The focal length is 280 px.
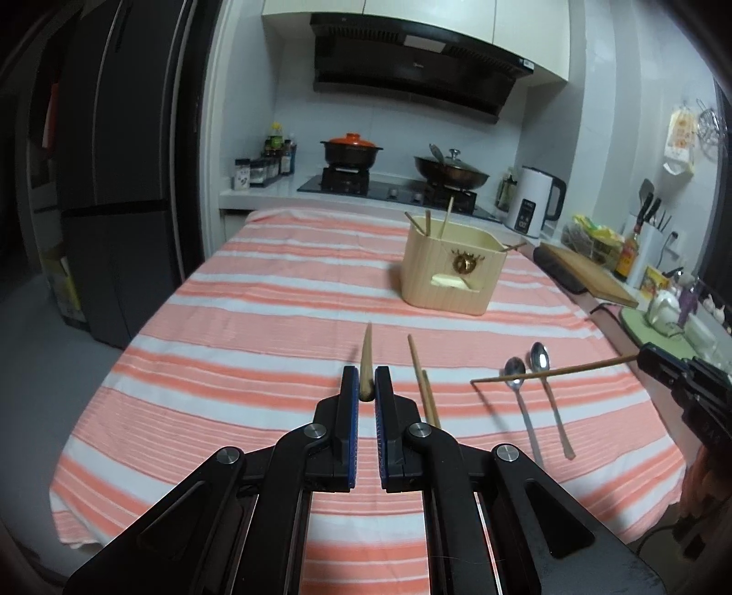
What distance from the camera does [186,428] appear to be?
0.221 m

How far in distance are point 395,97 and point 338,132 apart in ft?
1.107

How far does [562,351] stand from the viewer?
41.1cm

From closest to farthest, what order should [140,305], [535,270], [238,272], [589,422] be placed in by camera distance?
[589,422] → [238,272] → [535,270] → [140,305]

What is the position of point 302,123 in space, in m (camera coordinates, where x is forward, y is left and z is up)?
(1.159, 0.297, 0.877)

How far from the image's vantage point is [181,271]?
86.7 cm

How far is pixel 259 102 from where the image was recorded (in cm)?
89.3

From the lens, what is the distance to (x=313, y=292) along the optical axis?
1.530 ft

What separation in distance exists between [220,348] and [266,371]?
75 mm

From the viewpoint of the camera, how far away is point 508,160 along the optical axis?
1.229 m

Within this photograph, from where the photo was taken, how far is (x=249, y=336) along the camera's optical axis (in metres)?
0.355

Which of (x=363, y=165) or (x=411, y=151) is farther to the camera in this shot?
(x=411, y=151)

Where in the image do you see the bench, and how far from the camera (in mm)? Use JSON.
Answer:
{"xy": [256, 321], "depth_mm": 384}

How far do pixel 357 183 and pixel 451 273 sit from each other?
746 mm

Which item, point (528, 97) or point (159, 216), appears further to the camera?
point (528, 97)

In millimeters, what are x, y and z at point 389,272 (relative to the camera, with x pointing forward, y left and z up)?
(568, -53, 61)

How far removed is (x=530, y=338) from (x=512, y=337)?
0.137 feet

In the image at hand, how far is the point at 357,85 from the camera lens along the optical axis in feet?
3.485
